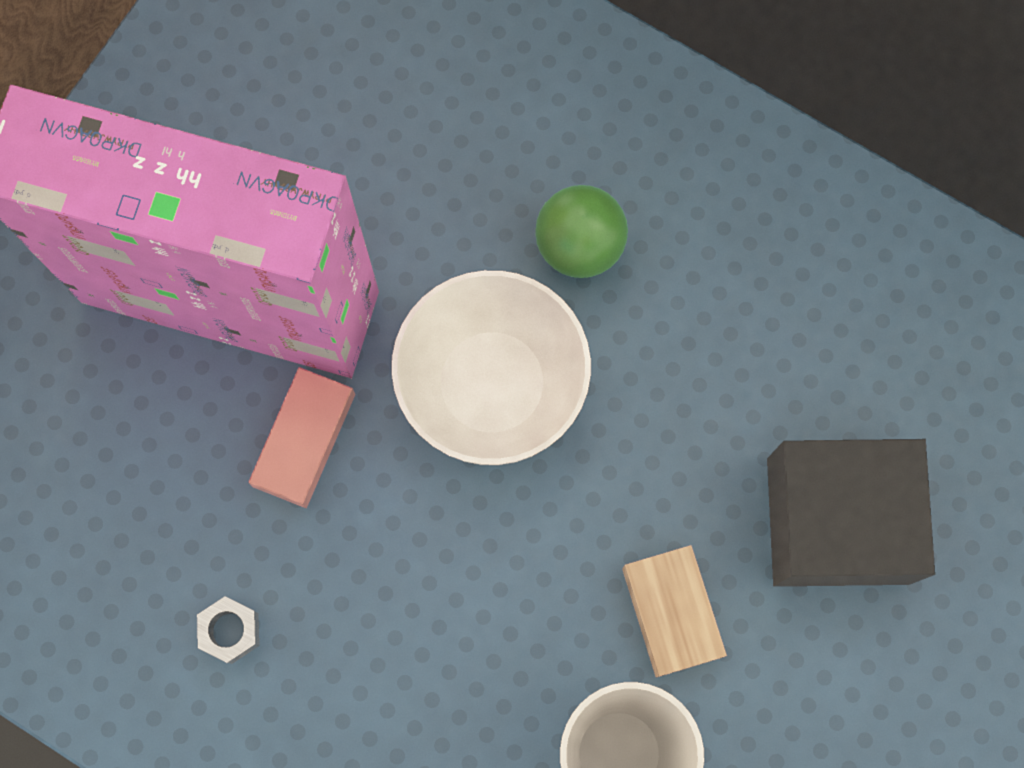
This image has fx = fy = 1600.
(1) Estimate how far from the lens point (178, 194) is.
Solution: 76.0 centimeters, roughly.
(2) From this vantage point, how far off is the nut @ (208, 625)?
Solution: Roughly 90.2 centimeters.
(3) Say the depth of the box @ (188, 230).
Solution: 75.6 centimeters, roughly.
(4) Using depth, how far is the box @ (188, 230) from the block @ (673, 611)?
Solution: Best guess: 34.7 centimeters.
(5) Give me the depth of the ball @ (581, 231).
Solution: That's 91.5 centimeters.
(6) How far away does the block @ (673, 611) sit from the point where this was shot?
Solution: I'd say 89.9 centimeters.
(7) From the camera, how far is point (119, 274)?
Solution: That's 85.1 centimeters.
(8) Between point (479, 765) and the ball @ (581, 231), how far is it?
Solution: ~30.8 centimeters
